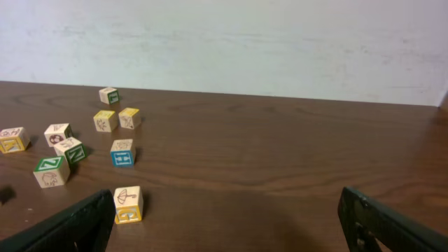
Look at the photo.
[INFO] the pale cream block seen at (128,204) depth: 259 millimeters
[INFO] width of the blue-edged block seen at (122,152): 36 millimeters
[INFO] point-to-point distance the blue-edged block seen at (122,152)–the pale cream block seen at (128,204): 108 millimeters
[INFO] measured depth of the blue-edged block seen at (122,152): 344 millimeters
